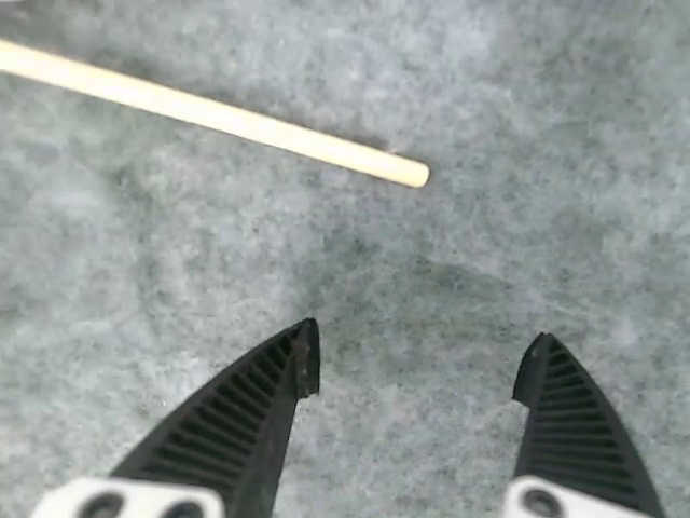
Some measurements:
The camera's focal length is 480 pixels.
### Distance of the spot at (637, 291) from the lens in mm?
Depth: 127 millimeters.

### Is the spot at (168, 304) less than 260 millimeters away from where the picture was taken? Write 1 for yes and 0 for no.
1

### Find the distance between the spot at (80, 151) and the camera. (in mm)
That's 117 millimeters.

